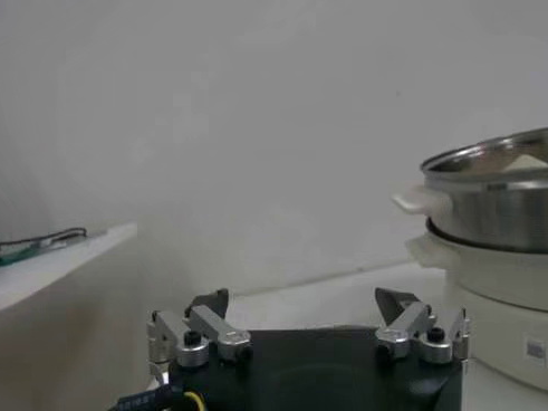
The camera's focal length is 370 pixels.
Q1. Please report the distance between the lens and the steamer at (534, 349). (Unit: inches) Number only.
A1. 12.8

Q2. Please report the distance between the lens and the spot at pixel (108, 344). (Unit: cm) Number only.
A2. 81.1

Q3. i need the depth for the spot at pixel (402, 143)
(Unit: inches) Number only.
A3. 27.2

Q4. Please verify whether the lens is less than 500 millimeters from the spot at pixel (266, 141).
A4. no

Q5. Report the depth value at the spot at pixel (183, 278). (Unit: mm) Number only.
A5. 771

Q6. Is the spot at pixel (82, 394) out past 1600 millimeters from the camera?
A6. no

